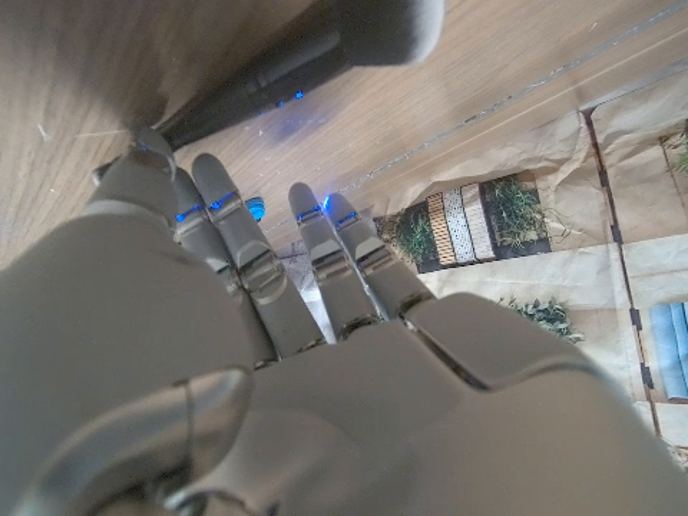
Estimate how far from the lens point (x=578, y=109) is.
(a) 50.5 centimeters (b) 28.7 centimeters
(a)
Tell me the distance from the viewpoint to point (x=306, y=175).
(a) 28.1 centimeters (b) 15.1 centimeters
(a)
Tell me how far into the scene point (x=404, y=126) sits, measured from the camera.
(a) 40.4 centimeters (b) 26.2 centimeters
(b)
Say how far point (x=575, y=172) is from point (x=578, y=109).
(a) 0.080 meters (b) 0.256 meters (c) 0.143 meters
(a)
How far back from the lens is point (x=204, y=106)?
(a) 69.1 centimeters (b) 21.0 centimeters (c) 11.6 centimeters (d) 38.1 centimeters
(c)
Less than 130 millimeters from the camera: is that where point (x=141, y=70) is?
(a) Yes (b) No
(a)
